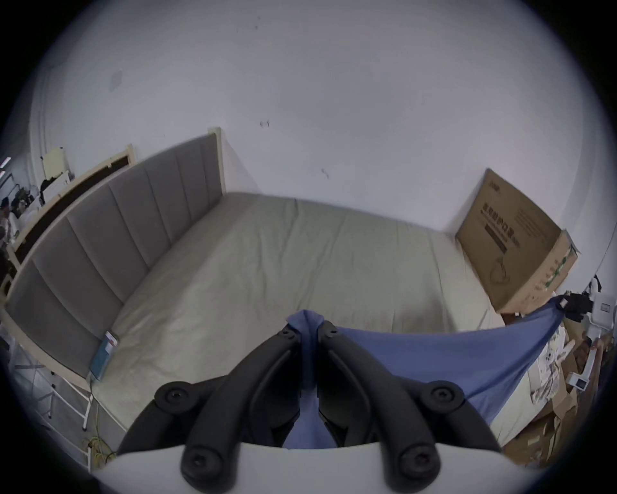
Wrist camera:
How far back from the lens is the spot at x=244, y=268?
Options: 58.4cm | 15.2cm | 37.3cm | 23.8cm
58.4cm
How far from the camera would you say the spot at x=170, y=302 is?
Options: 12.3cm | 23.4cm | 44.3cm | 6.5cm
44.3cm
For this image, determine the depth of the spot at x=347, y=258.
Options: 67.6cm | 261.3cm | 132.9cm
67.6cm
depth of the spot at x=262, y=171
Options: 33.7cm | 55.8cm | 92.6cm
92.6cm
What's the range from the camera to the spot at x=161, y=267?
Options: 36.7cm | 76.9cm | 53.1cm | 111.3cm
53.1cm
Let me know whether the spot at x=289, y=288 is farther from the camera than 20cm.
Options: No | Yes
Yes
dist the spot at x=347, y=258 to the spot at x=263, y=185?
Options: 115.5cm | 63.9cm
63.9cm
